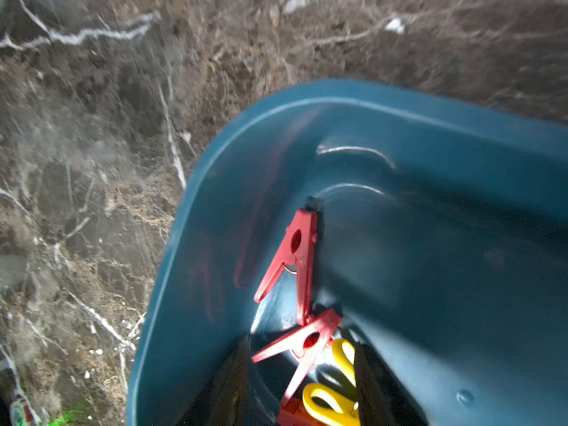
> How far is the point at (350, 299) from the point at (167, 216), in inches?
About 5.6 in, straight-line.
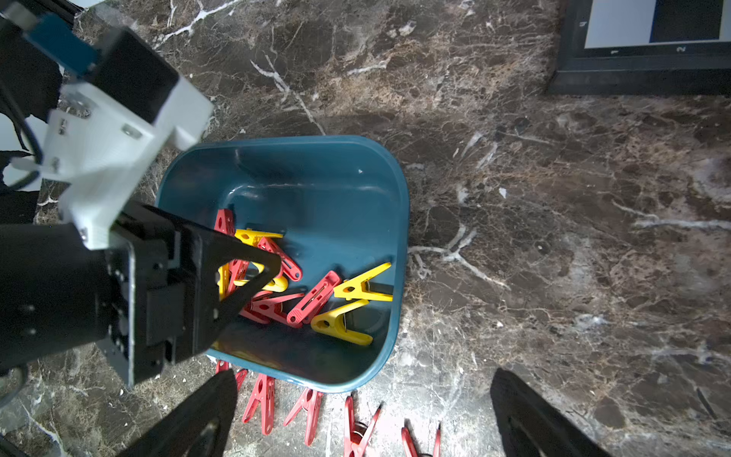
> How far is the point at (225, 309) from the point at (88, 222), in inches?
About 3.1 in, straight-line.
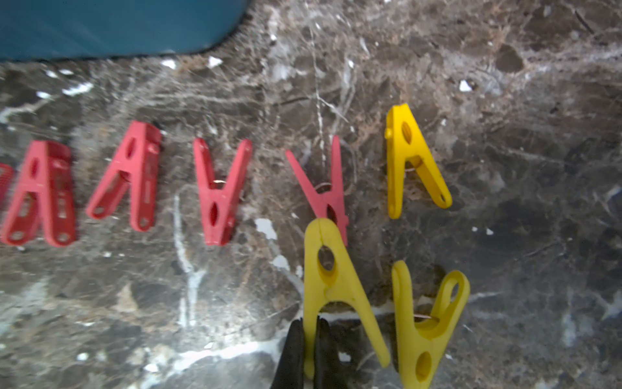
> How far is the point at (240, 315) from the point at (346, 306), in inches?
About 2.3 in, straight-line.
